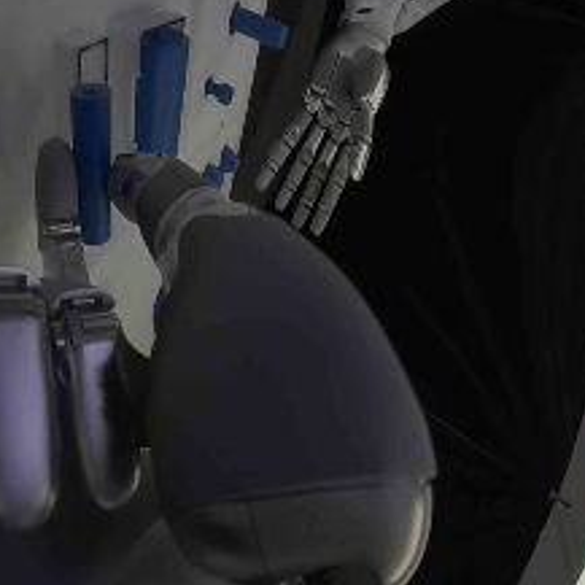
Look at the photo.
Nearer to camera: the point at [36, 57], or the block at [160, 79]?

the point at [36, 57]

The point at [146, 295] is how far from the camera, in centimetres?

30.7 centimetres

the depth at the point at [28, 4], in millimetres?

86 millimetres

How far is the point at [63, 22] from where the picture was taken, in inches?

4.2 inches

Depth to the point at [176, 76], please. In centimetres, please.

15.6 centimetres

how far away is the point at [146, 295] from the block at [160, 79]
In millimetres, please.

192 millimetres

